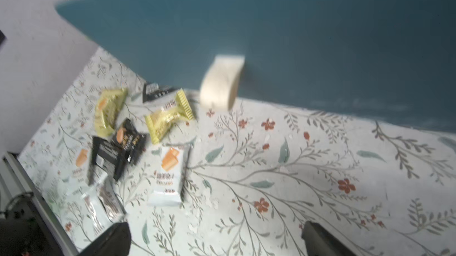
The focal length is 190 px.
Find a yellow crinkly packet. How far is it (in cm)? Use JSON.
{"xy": [176, 110], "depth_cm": 29.2}
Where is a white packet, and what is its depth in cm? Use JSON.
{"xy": [167, 183], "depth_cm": 26.0}
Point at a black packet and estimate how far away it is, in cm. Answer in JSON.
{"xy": [128, 139], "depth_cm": 32.0}
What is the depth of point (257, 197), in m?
0.22
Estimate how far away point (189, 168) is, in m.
0.27
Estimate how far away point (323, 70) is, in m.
0.07
